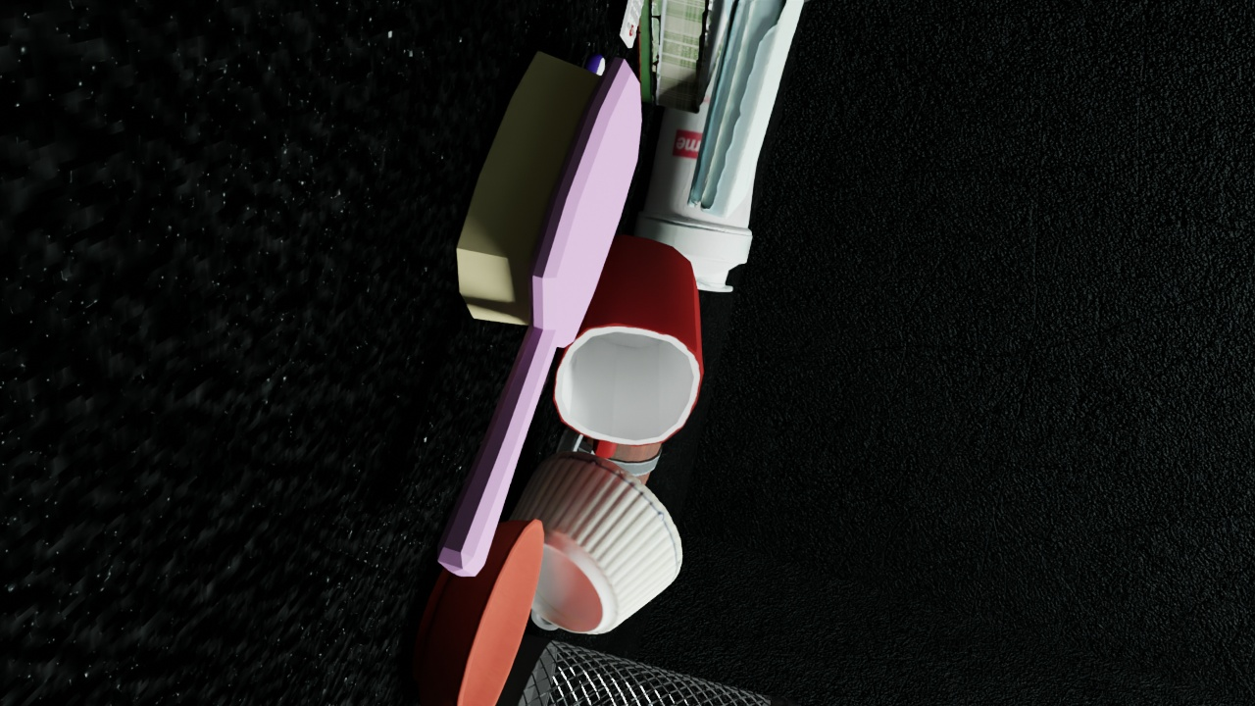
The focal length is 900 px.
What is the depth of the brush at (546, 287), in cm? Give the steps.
Opposite edges: (616, 59), (447, 571)
True span parallel to the image plane ≈ 23.0 cm
Span in pixels = √((616 - 447)² + (571 - 59)²) = 539 px
Depth = focal length · true span / span in pixels = 900 · 23.0 / 539 = 38.4 cm
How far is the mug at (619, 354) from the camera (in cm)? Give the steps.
Opposite edges: (628, 235), (628, 446)
True span parallel to the image plane ≈ 12.6 cm
Span in pixels = 446 - 235 = 211 px
Depth = focal length · true span / span in pixels = 900 · 12.6 / 211 = 53.7 cm
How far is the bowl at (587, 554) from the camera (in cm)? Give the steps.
Opposite edges: (591, 454), (591, 635)
True span parallel to the image plane ≈ 11.4 cm
Span in pixels = 635 - 454 = 181 px
Depth = focal length · true span / span in pixels = 900 · 11.4 / 181 = 56.7 cm
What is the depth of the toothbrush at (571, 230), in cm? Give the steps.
Opposite edges: (621, 69), (543, 346)
True span parallel to the image plane ≈ 15.2 cm
Span in pixels = √((621 - 543)² + (346 - 69)²) = 288 px
Depth = focal length · true span / span in pixels = 900 · 15.2 / 288 = 47.5 cm
